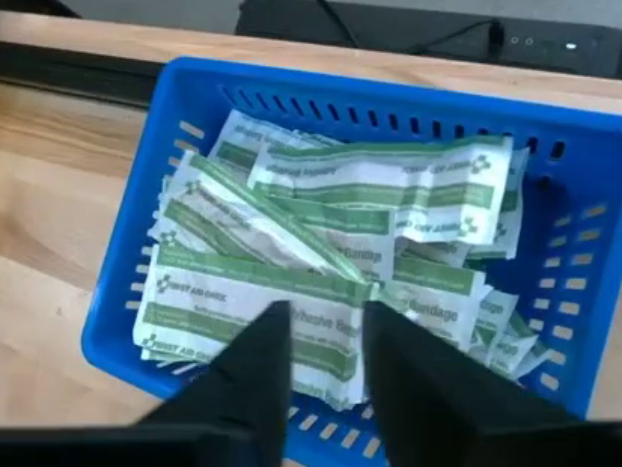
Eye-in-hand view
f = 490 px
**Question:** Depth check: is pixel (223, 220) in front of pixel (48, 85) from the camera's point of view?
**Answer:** Yes

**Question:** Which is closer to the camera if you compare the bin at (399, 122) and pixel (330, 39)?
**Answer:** The bin at (399, 122)

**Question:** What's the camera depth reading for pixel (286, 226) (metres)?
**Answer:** About 0.161 meters

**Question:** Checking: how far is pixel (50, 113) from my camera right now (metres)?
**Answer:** About 0.264 meters

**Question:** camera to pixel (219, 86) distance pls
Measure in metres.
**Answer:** About 0.173 meters

